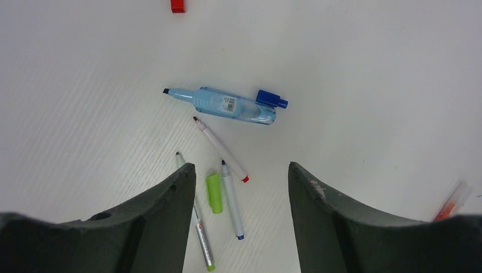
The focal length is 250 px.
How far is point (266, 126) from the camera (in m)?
0.27
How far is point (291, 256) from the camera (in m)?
0.28
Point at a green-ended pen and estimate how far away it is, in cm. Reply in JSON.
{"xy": [198, 230], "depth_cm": 25.9}
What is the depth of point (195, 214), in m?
0.26
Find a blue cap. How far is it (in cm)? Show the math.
Location: (271, 99)
Opposite edges: (257, 95), (287, 104)
Apparent size = √((287 - 257)² + (104 - 95)²) = 31 px
True size ≈ 3.4 cm
Depth = focal length × true size / apparent size = 250 × 3.4 / 31 = 27.4 cm
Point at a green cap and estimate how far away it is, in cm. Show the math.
Location: (213, 194)
Opposite edges: (211, 173), (216, 213)
Apparent size = √((216 - 211)² + (213 - 173)²) = 40 px
True size ≈ 4.3 cm
Depth = focal length × true size / apparent size = 250 × 4.3 / 40 = 26.9 cm
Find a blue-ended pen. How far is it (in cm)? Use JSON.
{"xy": [232, 198], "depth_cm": 26.3}
